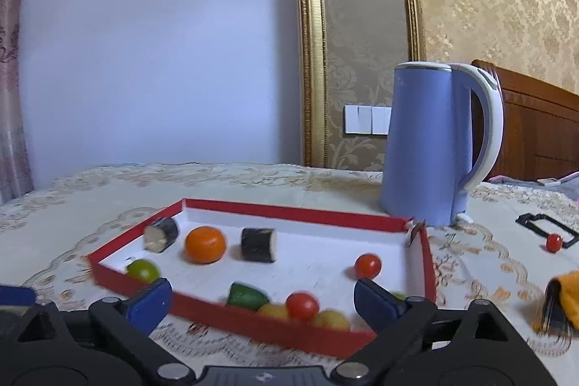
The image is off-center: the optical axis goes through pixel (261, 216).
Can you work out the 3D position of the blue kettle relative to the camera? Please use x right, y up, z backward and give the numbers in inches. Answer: (9.1, 1.9, -14.7)
